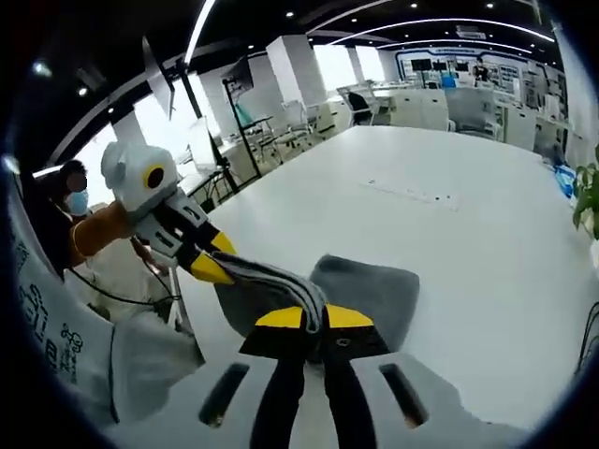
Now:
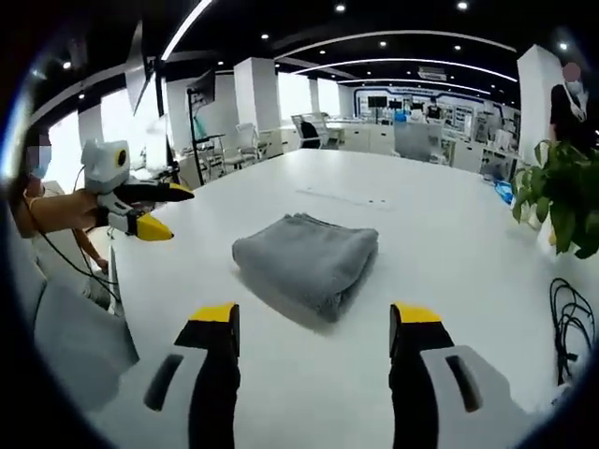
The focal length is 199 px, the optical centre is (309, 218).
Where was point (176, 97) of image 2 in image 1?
[213, 86]
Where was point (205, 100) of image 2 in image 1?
[243, 87]
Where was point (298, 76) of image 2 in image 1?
[334, 46]
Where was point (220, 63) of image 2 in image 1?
[250, 46]
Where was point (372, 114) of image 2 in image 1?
[419, 77]
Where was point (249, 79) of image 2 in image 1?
[284, 57]
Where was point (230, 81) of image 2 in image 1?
[266, 62]
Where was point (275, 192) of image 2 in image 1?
[336, 186]
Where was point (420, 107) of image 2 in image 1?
[465, 67]
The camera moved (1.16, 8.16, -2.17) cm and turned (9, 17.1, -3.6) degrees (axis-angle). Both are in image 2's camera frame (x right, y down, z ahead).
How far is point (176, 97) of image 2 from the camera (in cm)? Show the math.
In image 1: (213, 86)
Lens distortion: too large to triangulate
Estimated depth: about 332.3 cm
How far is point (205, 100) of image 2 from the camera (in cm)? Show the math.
In image 1: (243, 87)
Lens distortion: too large to triangulate
Estimated depth: about 149.3 cm
